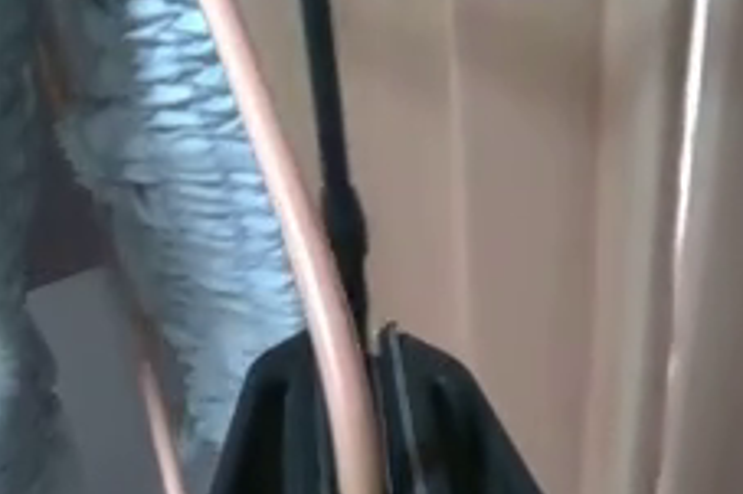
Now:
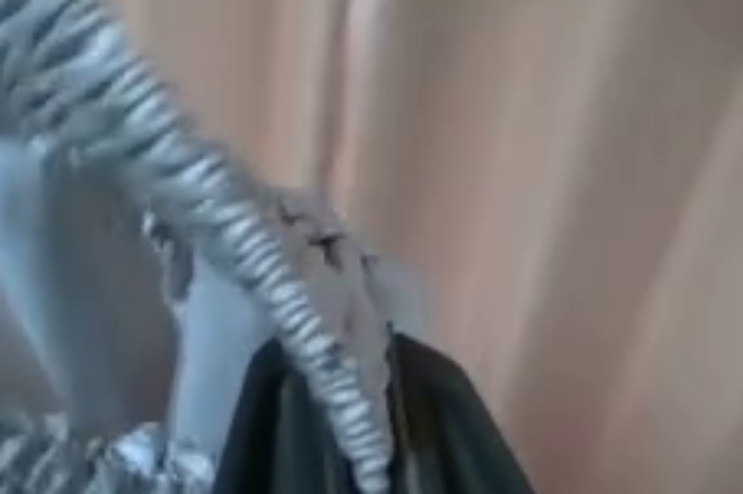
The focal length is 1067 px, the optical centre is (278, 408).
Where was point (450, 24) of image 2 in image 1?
out of view
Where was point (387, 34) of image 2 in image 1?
[712, 256]
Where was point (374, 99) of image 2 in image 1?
[703, 315]
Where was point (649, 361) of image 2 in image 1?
out of view
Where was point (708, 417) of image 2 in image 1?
out of view
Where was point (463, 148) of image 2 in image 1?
out of view
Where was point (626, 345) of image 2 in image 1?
out of view
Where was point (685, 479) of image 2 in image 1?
out of view
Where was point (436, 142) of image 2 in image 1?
out of view
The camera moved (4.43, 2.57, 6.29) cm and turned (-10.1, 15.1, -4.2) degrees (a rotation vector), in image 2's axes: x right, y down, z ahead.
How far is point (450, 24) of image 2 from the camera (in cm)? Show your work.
In image 1: out of view, so can't triangulate
Estimated depth ~ 72.5 cm
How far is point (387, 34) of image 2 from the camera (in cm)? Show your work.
In image 1: (712, 256)
Lens distortion: small
Without the rotation = (712, 256) rotated by (10.1, -15.1, 4.2) degrees = (435, 96)
Parallax in y = 96 - 34 = 62 px
Pixels from centre = 96 - 408 = -312 px
Depth = (focal length * move down - pixels from centre * move ahead) / parallax = (1067 * 2.57 - (-312) * 6.29) / 62 = (2742.19 - (-1962.48)) / 62 = 4704.67 / 62 = 75.9 cm
